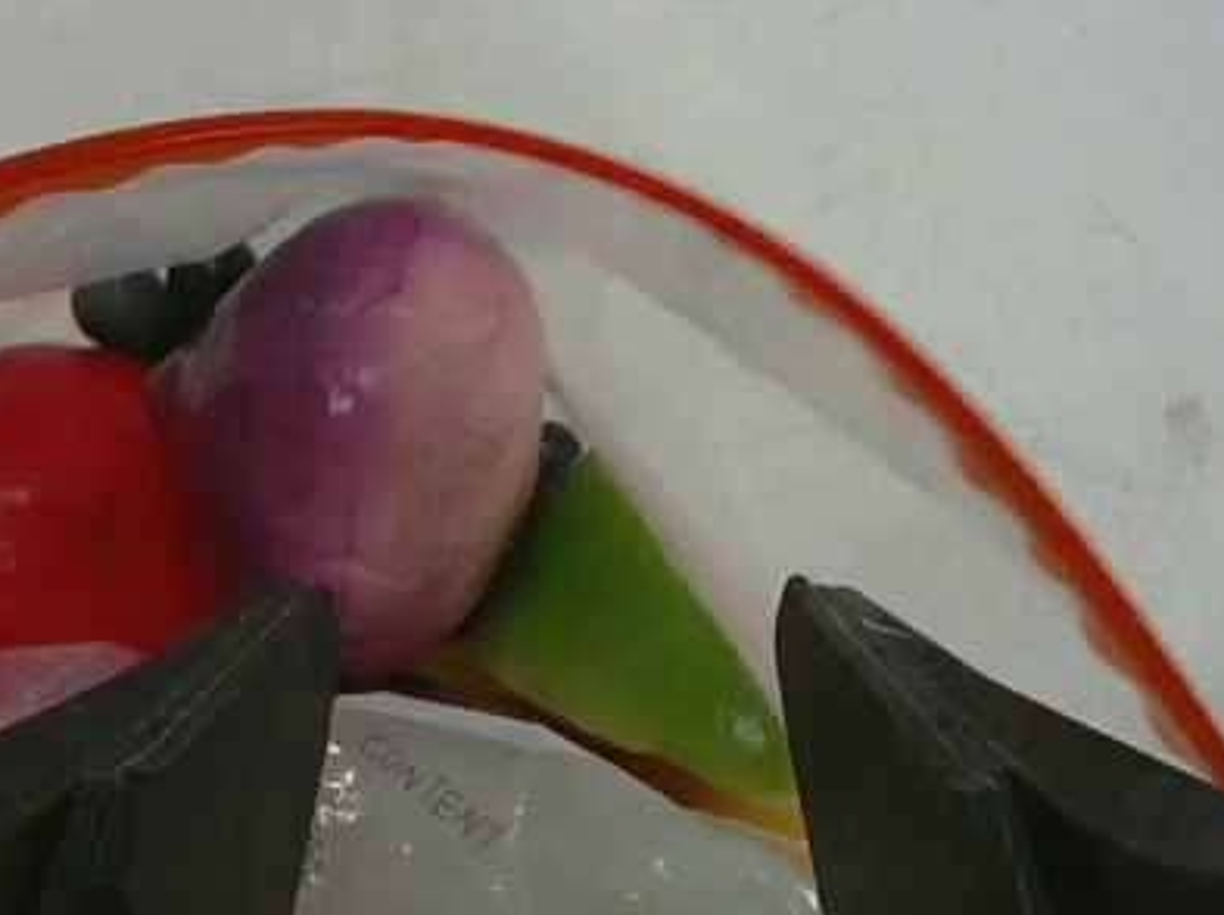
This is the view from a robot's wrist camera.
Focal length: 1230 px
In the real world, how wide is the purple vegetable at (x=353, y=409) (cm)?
About 6.7 cm across.
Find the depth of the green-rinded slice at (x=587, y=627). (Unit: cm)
It's about 19.4 cm away.
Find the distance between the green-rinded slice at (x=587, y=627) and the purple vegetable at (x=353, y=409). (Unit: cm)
Roughly 5.1 cm.
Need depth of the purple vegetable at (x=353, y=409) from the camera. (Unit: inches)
Depth: 6.9 in.
